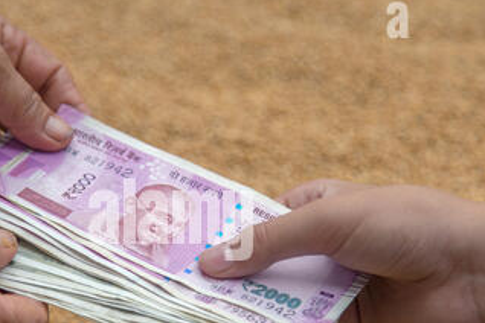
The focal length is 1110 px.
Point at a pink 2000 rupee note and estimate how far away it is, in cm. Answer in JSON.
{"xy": [168, 221], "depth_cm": 45.7}
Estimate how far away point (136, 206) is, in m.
0.463
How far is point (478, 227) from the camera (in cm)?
43.2
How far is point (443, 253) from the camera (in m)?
0.428
